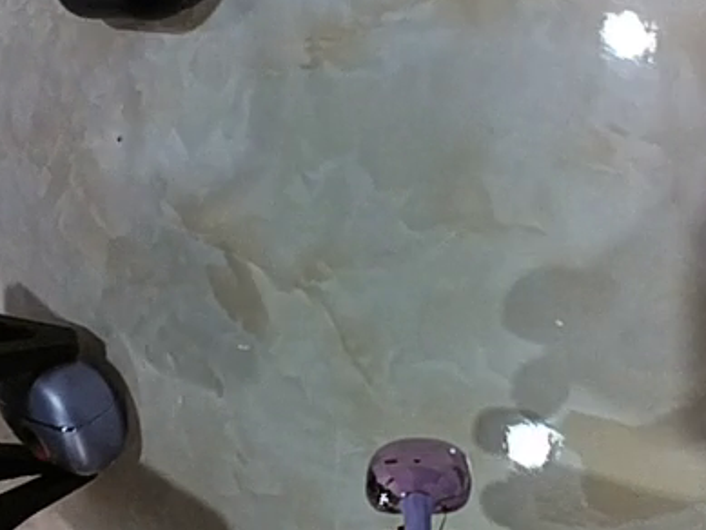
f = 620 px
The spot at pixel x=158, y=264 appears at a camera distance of 188 millimeters.
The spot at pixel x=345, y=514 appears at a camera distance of 165 millimeters.
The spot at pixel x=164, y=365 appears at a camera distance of 195 millimeters.
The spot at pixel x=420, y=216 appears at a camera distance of 138 millimeters.
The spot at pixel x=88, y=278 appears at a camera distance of 211 millimeters.
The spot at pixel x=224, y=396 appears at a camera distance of 182 millimeters.
